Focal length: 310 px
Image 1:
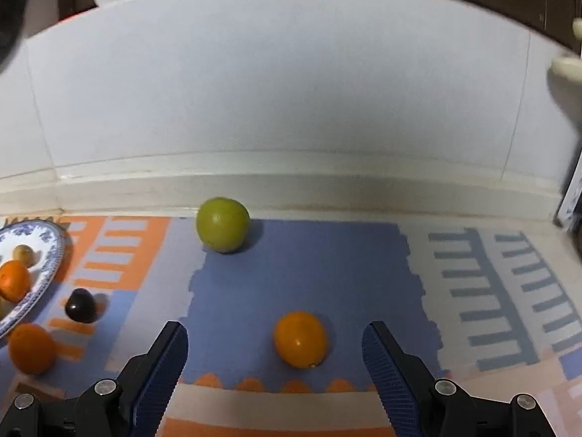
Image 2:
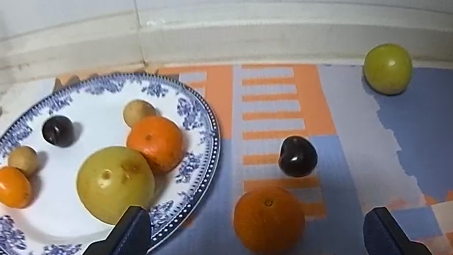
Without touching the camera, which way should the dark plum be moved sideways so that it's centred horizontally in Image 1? right
